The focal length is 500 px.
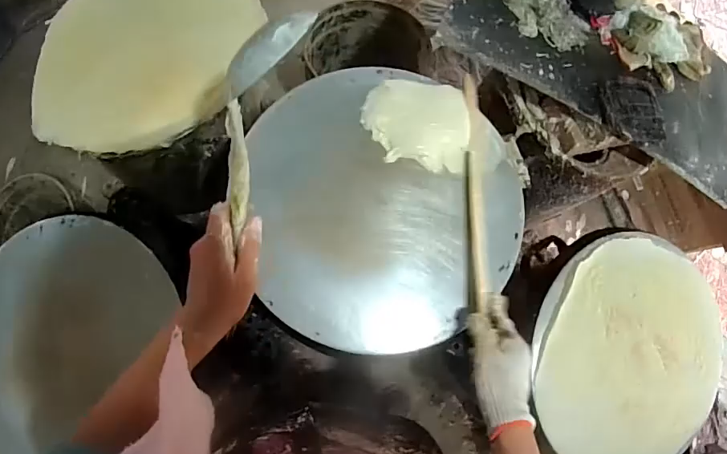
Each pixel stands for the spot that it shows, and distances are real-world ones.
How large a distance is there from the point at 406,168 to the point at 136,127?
0.378 metres

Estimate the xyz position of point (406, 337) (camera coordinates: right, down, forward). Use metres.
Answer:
(0.054, 0.139, 0.609)

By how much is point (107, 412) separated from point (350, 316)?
12.65 inches

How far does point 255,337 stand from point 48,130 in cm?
53.3

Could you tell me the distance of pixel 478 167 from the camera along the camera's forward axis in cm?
64.1

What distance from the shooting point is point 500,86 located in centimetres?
86.4

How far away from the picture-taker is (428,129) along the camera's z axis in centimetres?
64.3

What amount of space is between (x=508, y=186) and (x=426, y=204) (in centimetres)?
12.1

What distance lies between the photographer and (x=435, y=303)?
623mm

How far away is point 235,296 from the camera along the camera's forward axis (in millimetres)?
415

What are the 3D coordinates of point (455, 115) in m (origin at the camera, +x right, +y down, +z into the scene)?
(0.120, -0.153, 0.648)

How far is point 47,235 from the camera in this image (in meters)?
0.575

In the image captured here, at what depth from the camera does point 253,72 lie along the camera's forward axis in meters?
0.321

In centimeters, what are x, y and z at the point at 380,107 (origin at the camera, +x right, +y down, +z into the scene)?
(2.1, -16.0, 64.7)

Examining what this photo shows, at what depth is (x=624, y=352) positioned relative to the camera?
639mm

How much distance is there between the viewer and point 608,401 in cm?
62.8
